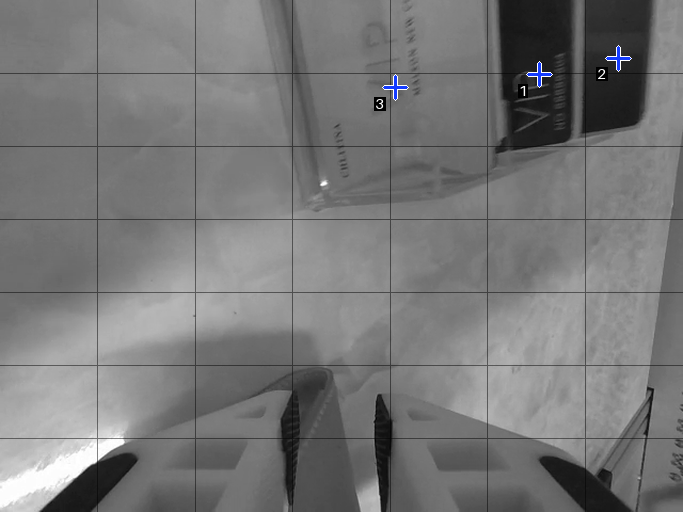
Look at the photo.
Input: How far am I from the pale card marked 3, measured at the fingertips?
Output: 0.098 m
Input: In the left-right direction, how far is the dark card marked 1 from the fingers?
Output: right by 0.068 m
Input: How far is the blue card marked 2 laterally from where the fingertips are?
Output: right by 0.101 m
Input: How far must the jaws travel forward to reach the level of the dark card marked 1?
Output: 0.085 m
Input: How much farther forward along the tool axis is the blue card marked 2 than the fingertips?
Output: 0.098 m
